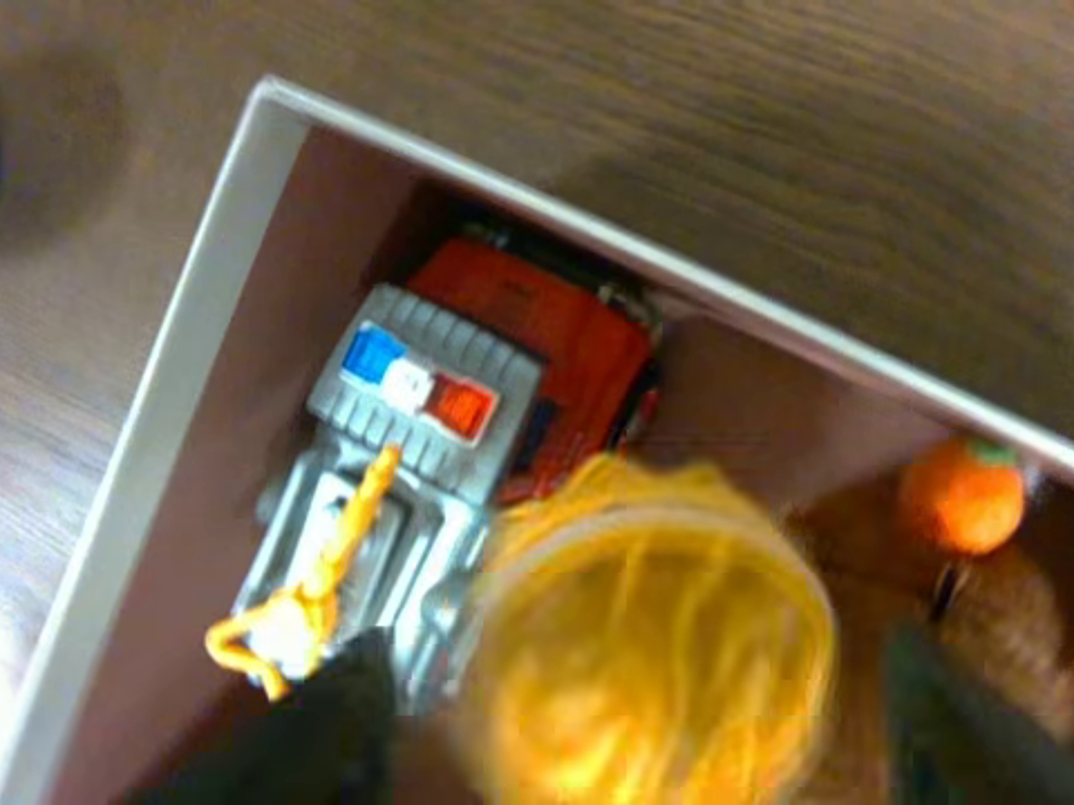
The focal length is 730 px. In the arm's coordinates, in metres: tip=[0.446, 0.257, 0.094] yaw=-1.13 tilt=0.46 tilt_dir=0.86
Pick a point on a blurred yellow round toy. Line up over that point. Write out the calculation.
Blurred yellow round toy: at (649, 638)
Going straight down, the gripper lands at: (655, 599)
Offset right in the picture ≈ -0.001 m
Offset up in the picture ≈ -0.006 m
Picture right, in the arm's axes = (cos(yaw), sin(yaw)) = (cos(-1.13), sin(-1.13)) = (0.427, -0.904)
Picture up, in the arm's axes = (-sin(yaw), cos(yaw)) = (0.904, 0.427)
Move = offset right × picture right + offset up × picture up = -0.001 × (0.427, -0.904) + (-0.006) × (0.904, 0.427) = (-0.006, -0.002) m
New position = tip + move = (0.446, 0.257) + (-0.006, -0.002) = (0.440, 0.255) m
Length of the move = √((-0.006)² + (-0.002)²) = 0.006 m
Already lined up (within 0.02 m)? 0.006 < 0.02, so yes
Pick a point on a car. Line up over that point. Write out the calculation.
Car: at (479, 425)
Going straight down, the gripper lands at: (655, 599)
Offset right in the picture ≈ -0.033 m
Offset up in the picture ≈ 0.029 m
Picture right, in the arm's axes = (cos(yaw), sin(yaw)) = (cos(-1.13), sin(-1.13)) = (0.427, -0.904)
Picture up, in the arm's axes = (-sin(yaw), cos(yaw)) = (0.904, 0.427)
Move = offset right × picture right + offset up × picture up = -0.033 × (0.427, -0.904) + 0.029 × (0.904, 0.427) = (0.012, 0.042) m
New position = tip + move = (0.446, 0.257) + (0.012, 0.042) = (0.458, 0.299) m
Length of the move = √(0.012² + 0.042²) = 0.044 m
Already lined up (within 0.02 m)? 0.044 ≥ 0.02, so no
